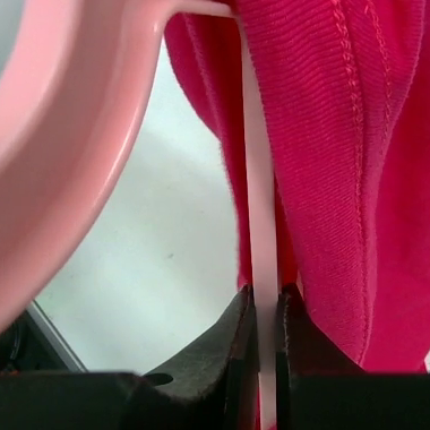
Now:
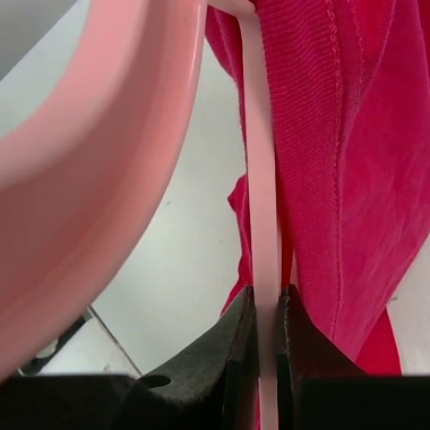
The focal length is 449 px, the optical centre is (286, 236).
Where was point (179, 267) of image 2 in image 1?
[187, 328]
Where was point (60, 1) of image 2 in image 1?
hidden
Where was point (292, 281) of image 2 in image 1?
moved
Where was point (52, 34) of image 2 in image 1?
hidden
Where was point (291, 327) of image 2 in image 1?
on the gripper
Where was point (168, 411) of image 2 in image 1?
on the gripper
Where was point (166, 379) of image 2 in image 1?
on the gripper
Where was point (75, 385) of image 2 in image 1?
on the gripper
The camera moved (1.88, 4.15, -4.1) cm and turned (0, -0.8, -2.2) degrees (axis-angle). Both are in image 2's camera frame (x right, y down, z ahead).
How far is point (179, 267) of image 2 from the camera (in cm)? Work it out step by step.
Match in image 1: (187, 328)
Lens distortion: small
Corrected for the turn = (187, 328) rotated by (0, 0.8, 2.2) degrees = (190, 324)
Disparity in y = 324 - 267 = 57 px
Pixels from centre = 324 - 236 = 88 px
Depth = (focal length × move down - pixels from centre × move ahead) / disparity = (449 × 4.15 - 88 × (-4.1)) / 57 = (1863.35 - (-360.8)) / 57 = 2224.15 / 57 = 39.0 cm
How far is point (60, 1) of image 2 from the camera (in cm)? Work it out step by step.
Match in image 1: hidden, so can't triangulate
Depth ≈ 61.1 cm
